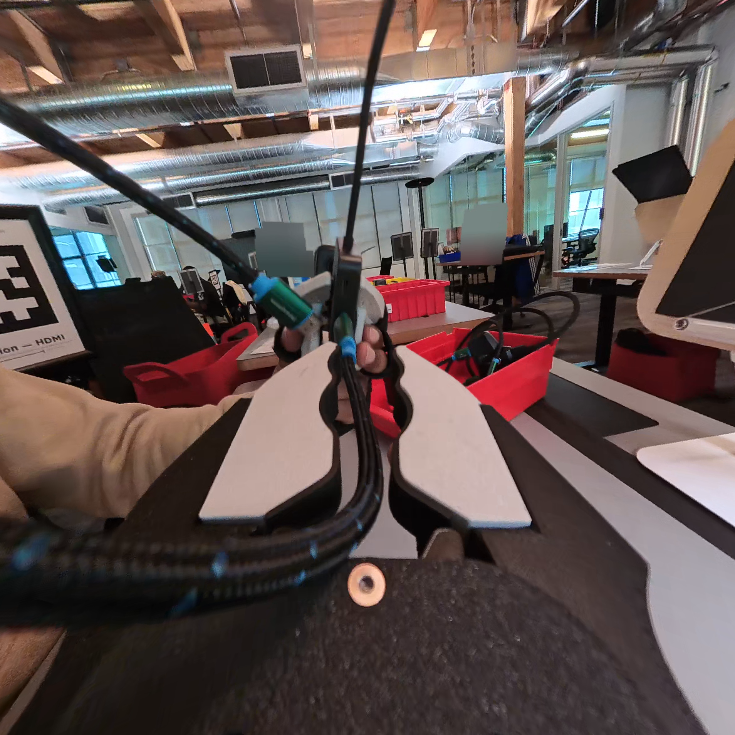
(1) Hey, which is nearer the camera, the spot at pixel (731, 113) or the spot at pixel (387, 116)? Reply in plain English.
Solution: Out of the spot at pixel (731, 113) and the spot at pixel (387, 116), closest to the camera is the spot at pixel (731, 113).
(2) I want to know how far the spot at pixel (718, 56) is from the camera. Reply in plain English.
Solution: The camera's distance to the spot at pixel (718, 56) comes out to 3.4 m.
(3) With the spot at pixel (355, 372) as zero, what's the depth of the spot at pixel (238, 0)? Reply in plain English.
Solution: Along the viewing axis, the spot at pixel (238, 0) lies beyond the spot at pixel (355, 372) by 2.8 m.
